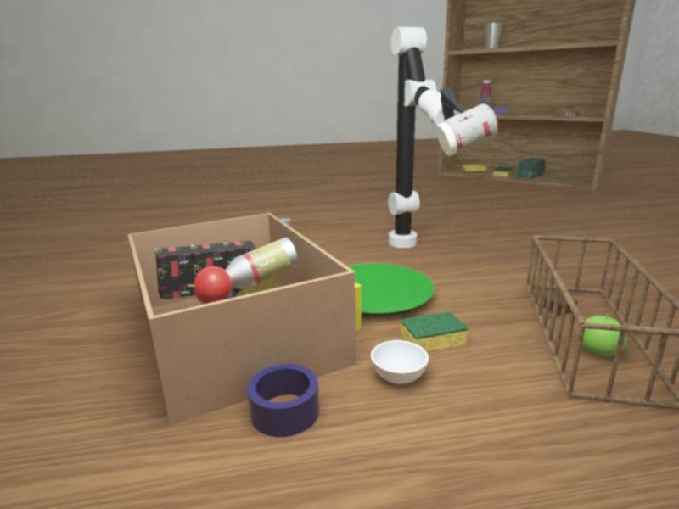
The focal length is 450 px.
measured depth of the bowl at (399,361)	74.9 centimetres
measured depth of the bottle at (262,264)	75.8 centimetres
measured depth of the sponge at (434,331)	78.5 centimetres
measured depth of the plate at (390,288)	102.6 centimetres
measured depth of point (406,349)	74.9 centimetres
